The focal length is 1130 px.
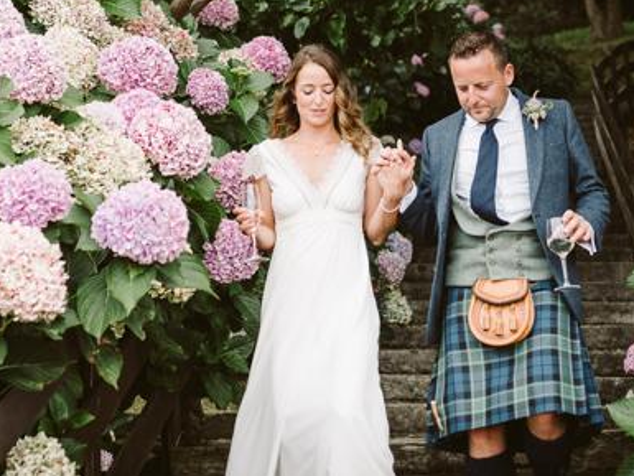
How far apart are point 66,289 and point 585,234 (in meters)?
1.42

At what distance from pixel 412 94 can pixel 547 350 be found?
13.7ft

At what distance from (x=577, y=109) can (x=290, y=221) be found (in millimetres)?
8238

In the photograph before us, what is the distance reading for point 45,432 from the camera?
10.1 feet

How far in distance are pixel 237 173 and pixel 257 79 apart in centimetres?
53

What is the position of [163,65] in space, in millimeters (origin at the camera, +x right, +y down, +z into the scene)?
(-478, -543, 3527)

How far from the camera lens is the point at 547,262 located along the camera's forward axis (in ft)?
11.0

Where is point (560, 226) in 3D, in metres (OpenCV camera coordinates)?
(0.69, -0.03, 3.20)

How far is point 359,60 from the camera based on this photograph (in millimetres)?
6572

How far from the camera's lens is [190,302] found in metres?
3.77

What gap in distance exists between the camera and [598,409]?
129 inches

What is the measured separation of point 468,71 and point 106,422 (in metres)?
1.50

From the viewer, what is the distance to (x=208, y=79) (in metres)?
3.94

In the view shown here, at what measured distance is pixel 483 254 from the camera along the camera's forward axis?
342cm

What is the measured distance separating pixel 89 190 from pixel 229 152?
100cm

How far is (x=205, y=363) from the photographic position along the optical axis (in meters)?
4.02

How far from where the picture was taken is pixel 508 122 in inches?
136

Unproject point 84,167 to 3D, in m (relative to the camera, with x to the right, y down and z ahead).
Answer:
(-0.62, -0.19, 3.05)
